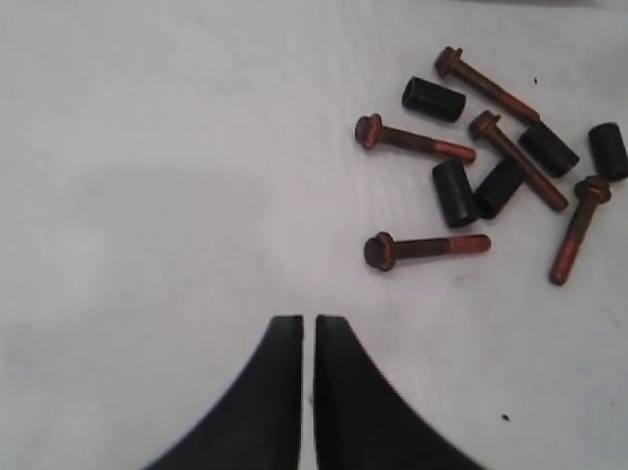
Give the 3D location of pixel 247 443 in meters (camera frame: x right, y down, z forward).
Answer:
(-0.008, 0.026, 0.072)

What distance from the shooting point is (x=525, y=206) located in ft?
1.203

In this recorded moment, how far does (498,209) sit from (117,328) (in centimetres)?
22.5

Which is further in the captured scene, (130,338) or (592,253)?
(592,253)

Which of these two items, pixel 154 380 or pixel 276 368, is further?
pixel 154 380

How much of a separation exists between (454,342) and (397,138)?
0.409 ft

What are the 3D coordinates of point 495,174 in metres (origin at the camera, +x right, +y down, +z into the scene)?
(0.113, -0.038, 0.349)

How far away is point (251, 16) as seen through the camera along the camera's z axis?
0.377 metres

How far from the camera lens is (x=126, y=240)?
0.937 feet

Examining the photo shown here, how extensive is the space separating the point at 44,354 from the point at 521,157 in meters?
0.293

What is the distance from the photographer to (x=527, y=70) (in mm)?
430

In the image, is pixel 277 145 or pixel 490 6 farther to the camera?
pixel 490 6

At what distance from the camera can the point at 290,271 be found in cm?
30.2

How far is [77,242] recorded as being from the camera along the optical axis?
0.913 ft

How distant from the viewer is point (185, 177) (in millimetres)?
310

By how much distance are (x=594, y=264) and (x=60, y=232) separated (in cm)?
31.4

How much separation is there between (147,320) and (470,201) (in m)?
0.189

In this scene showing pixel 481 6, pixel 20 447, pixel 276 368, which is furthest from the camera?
pixel 481 6

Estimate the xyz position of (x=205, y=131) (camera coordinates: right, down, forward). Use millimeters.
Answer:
(-64, -61, 327)

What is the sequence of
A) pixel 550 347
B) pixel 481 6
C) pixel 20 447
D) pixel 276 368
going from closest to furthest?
pixel 276 368 < pixel 20 447 < pixel 550 347 < pixel 481 6

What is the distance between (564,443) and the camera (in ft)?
0.981

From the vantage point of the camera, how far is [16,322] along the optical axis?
255 mm

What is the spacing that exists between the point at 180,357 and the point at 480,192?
198mm
